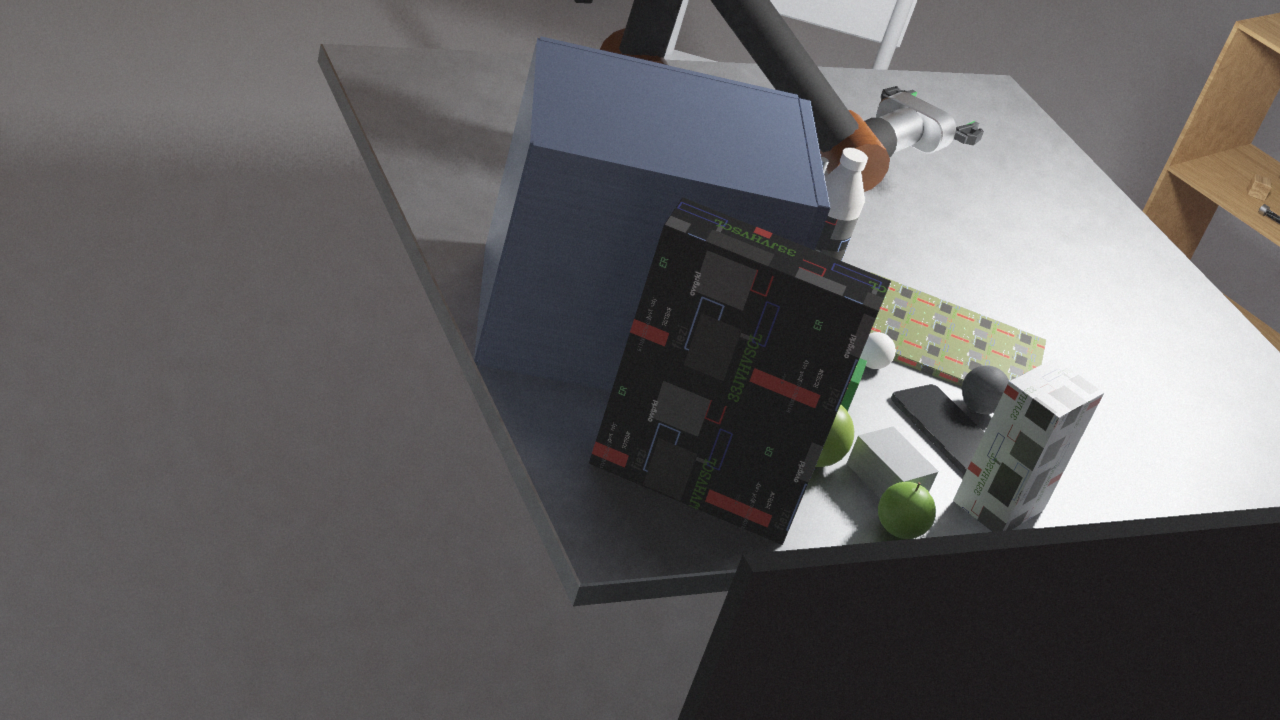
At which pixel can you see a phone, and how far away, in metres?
(941, 422), 2.072 metres

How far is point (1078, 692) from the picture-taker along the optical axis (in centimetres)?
169.6

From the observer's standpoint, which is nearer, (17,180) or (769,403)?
(769,403)

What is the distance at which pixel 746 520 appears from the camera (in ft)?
6.030

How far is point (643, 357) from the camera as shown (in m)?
1.777

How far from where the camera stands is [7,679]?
7.851 feet

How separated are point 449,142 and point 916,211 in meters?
0.642

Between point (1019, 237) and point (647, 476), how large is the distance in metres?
0.867

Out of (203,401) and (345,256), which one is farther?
(345,256)

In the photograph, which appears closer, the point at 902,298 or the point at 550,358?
the point at 550,358

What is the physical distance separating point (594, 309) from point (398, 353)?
1.308 meters

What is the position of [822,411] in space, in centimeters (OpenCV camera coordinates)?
(17.4, 4.9, 174.4)

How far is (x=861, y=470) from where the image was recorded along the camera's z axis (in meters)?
1.960

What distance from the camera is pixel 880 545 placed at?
4.802ft

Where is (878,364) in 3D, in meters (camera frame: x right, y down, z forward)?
(0.276, 0.005, 2.117)

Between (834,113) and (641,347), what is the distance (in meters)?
0.607

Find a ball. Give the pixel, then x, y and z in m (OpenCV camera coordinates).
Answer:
(878,351), at (0.275, -0.010, 2.110)

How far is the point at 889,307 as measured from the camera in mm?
2239

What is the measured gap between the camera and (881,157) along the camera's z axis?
2.267 meters
